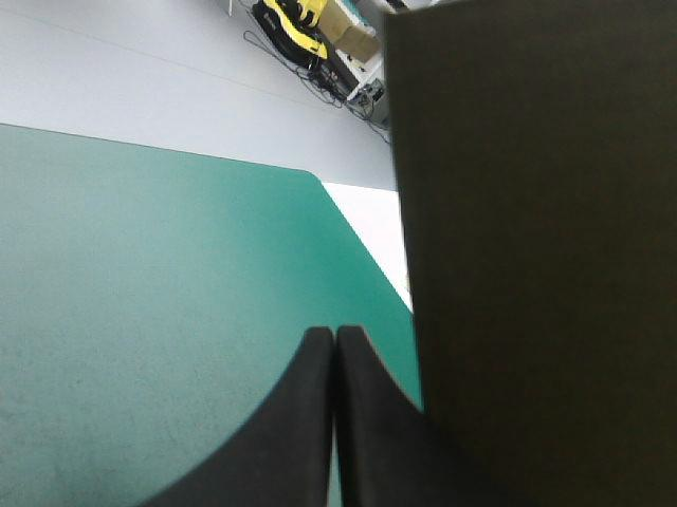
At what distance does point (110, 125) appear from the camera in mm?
2051

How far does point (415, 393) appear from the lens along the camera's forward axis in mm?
770

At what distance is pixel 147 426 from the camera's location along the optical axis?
458 mm

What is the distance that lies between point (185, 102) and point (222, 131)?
0.221 m

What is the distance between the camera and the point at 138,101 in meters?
2.296

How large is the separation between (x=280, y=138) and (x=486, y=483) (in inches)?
122.29

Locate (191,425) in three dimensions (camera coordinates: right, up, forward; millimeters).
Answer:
(-132, -184, 488)

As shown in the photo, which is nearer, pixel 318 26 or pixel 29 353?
pixel 29 353

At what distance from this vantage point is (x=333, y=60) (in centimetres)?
462.2

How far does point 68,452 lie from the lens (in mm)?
402

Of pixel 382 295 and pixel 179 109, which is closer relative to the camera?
pixel 382 295

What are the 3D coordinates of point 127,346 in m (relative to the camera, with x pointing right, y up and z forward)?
(-0.195, -0.113, 0.497)

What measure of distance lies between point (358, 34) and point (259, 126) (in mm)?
2084

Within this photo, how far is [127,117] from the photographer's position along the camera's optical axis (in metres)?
2.165

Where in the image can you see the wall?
(528, 264)

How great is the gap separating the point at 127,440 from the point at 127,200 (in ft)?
0.967

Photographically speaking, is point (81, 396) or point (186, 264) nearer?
point (81, 396)

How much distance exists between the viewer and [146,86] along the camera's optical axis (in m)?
2.435
